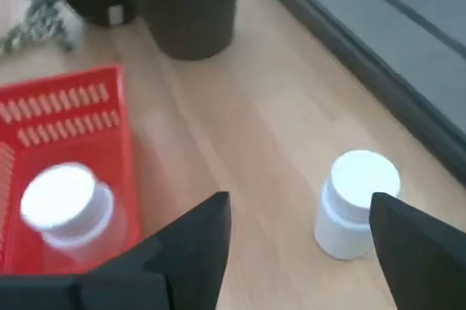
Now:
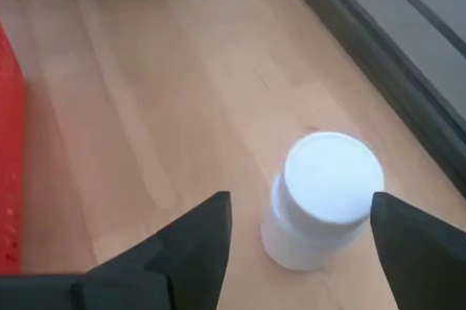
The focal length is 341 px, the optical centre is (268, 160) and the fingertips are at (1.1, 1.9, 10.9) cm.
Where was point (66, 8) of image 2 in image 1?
[154, 77]
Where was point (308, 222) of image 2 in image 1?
[352, 213]
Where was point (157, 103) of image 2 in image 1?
[226, 140]
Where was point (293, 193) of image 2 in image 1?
[339, 192]
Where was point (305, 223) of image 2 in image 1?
[349, 215]
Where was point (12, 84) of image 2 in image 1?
[128, 131]
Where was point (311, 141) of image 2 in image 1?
[348, 157]
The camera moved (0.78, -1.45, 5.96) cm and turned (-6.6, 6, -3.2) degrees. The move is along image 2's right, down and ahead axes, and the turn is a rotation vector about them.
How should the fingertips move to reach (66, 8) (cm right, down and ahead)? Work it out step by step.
Same point in image 1: (154, 77)
Lens distortion: small
Without the rotation = (154, 77) rotated by (6.6, -6, 3.2) degrees = (114, 22)
Parallax in x = 114 - 66 = 48 px
Pixels from centre = 114 - 268 = -154 px
Depth = (focal length × move right - pixels from centre × move ahead) / parallax = (341 × 0.78 - (-154) × 5.96) / 48 = (265.98 - (-917.84)) / 48 = 1183.82 / 48 = 24.7 cm
Right of the camera ≈ -14.9 cm
Down from the camera ≈ -11.1 cm
From the fingertips = (right, down, depth) - fingertips = (-14.9, -11.1, 24.7) - (1.1, 1.9, 10.9) = (-16.0, -13.0, 13.8) cm
Between the fingers? no
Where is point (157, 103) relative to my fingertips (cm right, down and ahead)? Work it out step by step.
Same point in image 1: (226, 140)
Lens distortion: small
Without the rotation = (226, 140) rotated by (6.6, -6, 3.2) degrees = (191, 96)
Parallax in x = 191 - 157 = 34 px
Pixels from centre = 191 - 268 = -77 px
Depth = (focal length × move right - pixels from centre × move ahead) / parallax = (341 × 0.78 - (-77) × 5.96) / 34 = (265.98 - (-458.92)) / 34 = 724.9 / 34 = 21.3 cm
Right of the camera = (x - centre x) × depth / focal length = (157 - 268) × 21.3 / 341 = -6.9 cm
Down from the camera = (y - centre y) × depth / focal length = (103 - 160) × 21.3 / 341 = -3.6 cm
From the fingertips = (right, down, depth) - fingertips = (-6.9, -3.6, 21.3) - (1.1, 1.9, 10.9) = (-8.0, -5.5, 10.4) cm
Between the fingers? no
